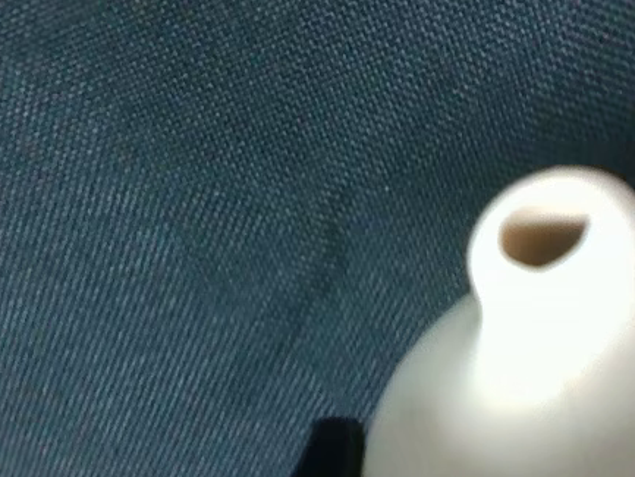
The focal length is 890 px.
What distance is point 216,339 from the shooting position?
8.72 inches

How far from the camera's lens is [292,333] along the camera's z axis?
21.8 centimetres

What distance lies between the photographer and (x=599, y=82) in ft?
0.597

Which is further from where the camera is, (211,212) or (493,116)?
(211,212)

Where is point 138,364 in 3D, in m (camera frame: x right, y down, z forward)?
(-0.046, 0.032, 0.230)

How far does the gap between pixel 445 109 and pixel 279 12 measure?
0.133 ft

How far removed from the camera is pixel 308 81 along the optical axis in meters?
0.195

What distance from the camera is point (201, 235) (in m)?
0.212

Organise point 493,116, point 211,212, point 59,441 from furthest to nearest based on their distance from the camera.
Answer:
point 59,441, point 211,212, point 493,116

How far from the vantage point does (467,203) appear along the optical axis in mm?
196

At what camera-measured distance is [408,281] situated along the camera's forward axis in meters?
0.206

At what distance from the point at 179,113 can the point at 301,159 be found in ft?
0.096

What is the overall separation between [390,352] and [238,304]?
0.039 m

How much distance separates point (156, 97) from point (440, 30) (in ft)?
0.213

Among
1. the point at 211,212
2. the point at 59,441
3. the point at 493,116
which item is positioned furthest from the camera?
the point at 59,441

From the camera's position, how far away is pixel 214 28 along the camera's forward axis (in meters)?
0.195

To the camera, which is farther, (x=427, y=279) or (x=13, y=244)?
(x=13, y=244)

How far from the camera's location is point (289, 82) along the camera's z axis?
19.6cm

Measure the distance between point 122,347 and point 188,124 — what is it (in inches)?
2.49

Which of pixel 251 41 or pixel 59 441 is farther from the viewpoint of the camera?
pixel 59 441

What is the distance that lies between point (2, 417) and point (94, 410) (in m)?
0.027

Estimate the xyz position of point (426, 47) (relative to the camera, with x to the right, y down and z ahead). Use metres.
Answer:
(0.023, -0.040, 0.187)

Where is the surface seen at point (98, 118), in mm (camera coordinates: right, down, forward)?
(-50, -27, 207)
